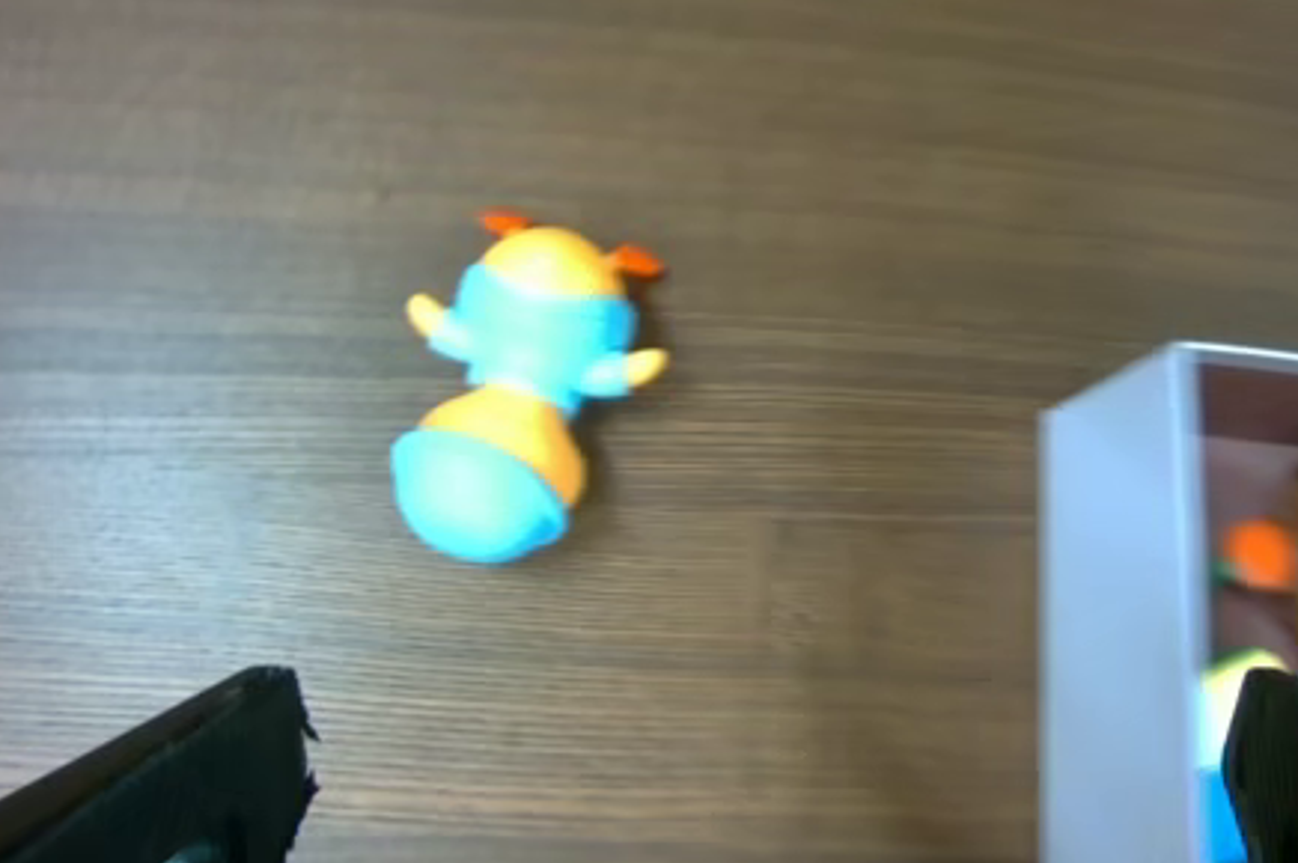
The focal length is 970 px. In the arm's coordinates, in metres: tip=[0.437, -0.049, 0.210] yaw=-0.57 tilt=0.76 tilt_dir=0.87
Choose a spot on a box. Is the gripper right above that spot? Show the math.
Box: at (1177, 444)
Where the gripper would land: (678, 679)
Offset right in the picture ≈ 0.125 m
Offset up in the picture ≈ 0.061 m
Picture right, in the arm's axes = (cos(yaw), sin(yaw)) = (cos(-0.57), sin(-0.57)) = (0.842, -0.540)
Picture up, in the arm's axes = (-sin(yaw), cos(yaw)) = (0.540, 0.842)
Move = offset right × picture right + offset up × picture up = 0.125 × (0.842, -0.540) + 0.061 × (0.540, 0.842) = (0.138, -0.016) m
Target = tip + move = (0.437, -0.049) + (0.138, -0.016) = (0.575, -0.065) m
Length of the move = √(0.138² + (-0.016)²) = 0.139 m
Lined up (within 0.02 m)? 0.139 ≥ 0.02, so no
